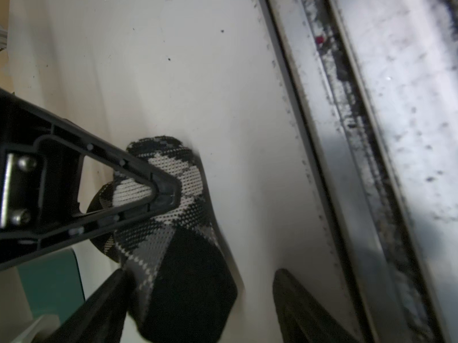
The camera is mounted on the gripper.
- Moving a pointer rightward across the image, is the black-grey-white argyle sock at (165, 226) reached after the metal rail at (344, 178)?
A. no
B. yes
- A
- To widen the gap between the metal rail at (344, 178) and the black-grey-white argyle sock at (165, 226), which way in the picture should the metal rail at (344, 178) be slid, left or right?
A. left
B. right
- B
